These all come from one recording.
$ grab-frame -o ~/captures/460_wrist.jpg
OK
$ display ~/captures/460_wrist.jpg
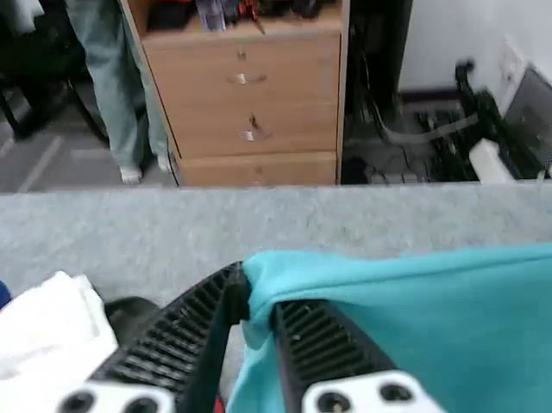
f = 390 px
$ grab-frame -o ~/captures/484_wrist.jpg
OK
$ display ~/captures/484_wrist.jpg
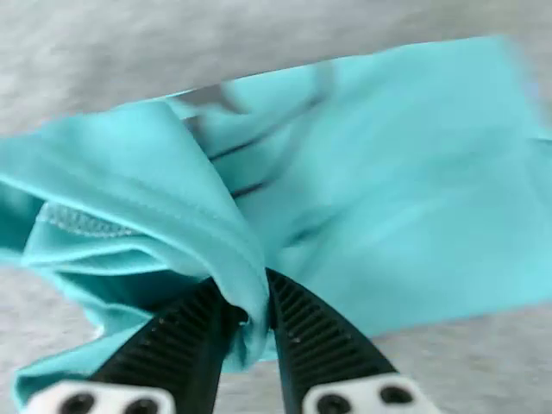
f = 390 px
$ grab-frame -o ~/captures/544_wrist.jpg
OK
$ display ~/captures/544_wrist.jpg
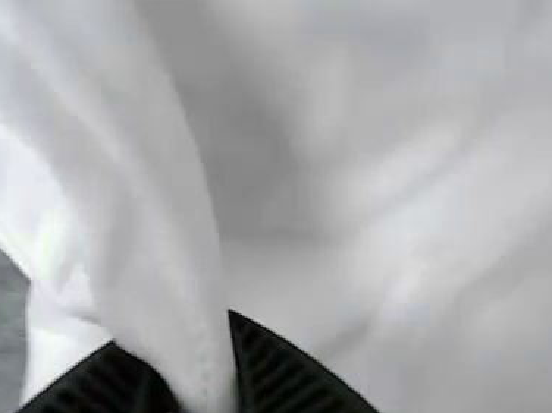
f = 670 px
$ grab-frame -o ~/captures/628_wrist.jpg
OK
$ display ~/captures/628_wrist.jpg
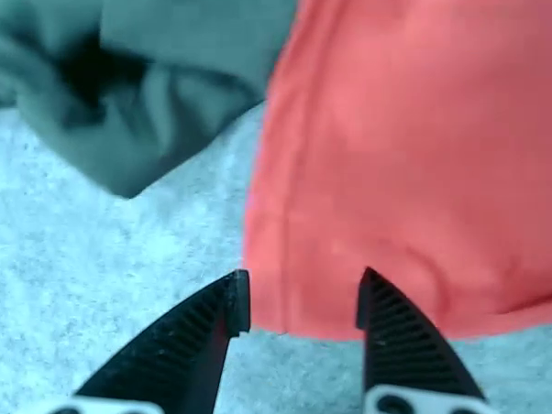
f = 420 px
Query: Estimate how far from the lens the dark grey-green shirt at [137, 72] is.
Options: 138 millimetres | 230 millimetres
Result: 138 millimetres
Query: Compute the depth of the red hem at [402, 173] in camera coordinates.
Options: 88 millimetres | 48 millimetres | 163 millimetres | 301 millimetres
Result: 163 millimetres
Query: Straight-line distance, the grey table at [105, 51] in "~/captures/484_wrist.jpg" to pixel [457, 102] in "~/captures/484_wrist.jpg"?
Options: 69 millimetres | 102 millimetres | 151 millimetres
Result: 151 millimetres
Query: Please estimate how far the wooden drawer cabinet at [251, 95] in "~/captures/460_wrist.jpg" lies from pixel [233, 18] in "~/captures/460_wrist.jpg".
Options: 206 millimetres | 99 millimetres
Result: 206 millimetres
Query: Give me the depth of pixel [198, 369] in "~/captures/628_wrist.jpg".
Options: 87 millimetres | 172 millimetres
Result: 87 millimetres
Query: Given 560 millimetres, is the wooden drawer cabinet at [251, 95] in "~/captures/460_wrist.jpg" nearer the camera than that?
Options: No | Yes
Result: No
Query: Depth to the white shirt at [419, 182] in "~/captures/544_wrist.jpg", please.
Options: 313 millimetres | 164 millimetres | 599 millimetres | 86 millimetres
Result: 164 millimetres
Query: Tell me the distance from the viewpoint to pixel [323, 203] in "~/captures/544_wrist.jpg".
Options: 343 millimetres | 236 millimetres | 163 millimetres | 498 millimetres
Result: 163 millimetres
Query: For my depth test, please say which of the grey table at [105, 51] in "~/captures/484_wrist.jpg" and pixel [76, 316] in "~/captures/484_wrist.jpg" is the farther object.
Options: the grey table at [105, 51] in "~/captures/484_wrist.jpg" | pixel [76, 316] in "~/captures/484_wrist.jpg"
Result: pixel [76, 316] in "~/captures/484_wrist.jpg"
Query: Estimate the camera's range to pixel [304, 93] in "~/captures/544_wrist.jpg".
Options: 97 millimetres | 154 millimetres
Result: 154 millimetres
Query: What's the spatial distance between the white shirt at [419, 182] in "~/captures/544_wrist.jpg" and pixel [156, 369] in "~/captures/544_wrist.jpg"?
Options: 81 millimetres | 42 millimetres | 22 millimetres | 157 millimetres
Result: 81 millimetres
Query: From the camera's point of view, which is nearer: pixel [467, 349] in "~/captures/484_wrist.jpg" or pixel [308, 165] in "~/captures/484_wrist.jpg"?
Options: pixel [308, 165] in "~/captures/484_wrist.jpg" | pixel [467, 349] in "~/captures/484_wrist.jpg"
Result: pixel [308, 165] in "~/captures/484_wrist.jpg"
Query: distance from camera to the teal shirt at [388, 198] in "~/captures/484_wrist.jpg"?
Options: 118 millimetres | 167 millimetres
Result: 167 millimetres
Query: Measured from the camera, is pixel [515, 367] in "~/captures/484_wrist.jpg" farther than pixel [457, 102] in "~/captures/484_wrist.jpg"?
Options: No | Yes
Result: Yes
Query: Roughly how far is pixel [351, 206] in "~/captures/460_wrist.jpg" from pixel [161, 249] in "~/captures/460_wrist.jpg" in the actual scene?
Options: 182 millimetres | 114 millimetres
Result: 182 millimetres
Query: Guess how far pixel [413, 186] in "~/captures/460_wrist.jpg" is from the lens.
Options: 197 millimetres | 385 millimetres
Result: 385 millimetres
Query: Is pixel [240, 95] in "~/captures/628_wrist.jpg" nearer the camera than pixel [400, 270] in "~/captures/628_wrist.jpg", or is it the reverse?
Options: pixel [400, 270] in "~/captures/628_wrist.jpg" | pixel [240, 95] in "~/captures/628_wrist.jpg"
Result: pixel [240, 95] in "~/captures/628_wrist.jpg"
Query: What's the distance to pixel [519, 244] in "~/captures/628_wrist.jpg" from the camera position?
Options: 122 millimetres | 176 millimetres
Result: 176 millimetres
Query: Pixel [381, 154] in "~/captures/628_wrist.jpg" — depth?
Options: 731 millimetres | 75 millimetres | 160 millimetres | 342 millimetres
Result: 160 millimetres
